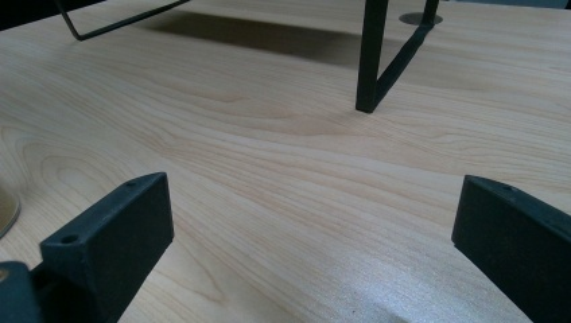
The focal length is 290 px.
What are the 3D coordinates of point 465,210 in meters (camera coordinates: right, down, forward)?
(0.053, 0.014, 0.085)

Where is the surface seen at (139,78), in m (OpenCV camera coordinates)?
(-0.147, -0.083, 0.294)

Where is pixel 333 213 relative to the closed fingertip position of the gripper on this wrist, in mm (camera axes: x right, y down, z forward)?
(17, 21, 43)

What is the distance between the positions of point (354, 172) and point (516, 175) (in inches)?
3.61

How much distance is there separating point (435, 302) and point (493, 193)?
0.221 feet

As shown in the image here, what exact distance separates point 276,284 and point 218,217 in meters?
0.050

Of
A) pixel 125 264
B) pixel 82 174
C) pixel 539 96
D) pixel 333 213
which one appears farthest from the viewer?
pixel 539 96

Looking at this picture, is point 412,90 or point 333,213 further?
point 412,90

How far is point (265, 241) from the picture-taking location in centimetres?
14.5

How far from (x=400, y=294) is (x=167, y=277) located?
0.337ft

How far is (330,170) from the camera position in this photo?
18.0 centimetres

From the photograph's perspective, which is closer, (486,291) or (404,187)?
(486,291)

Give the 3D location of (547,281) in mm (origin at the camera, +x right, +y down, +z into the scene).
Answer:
(55, 26, 62)

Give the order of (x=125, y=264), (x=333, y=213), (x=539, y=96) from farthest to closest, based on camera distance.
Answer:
1. (x=539, y=96)
2. (x=333, y=213)
3. (x=125, y=264)

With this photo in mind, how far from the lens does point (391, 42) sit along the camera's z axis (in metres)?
0.322

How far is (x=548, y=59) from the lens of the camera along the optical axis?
0.271 m

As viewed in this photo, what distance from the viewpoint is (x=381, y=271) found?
0.427ft

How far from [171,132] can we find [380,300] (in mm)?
178

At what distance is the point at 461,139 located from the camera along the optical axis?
194mm

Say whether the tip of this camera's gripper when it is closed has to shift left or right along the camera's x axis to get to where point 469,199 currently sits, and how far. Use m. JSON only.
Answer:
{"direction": "right", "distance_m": 0.044}

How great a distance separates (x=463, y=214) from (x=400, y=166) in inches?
3.76

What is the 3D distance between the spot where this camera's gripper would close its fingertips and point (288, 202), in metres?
0.053

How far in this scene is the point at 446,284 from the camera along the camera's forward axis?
0.407 feet

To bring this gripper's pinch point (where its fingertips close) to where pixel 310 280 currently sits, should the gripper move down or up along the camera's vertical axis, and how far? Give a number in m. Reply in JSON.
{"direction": "down", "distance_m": 0.046}

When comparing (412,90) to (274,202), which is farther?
(412,90)

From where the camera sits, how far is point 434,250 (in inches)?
5.34

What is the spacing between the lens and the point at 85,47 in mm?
369
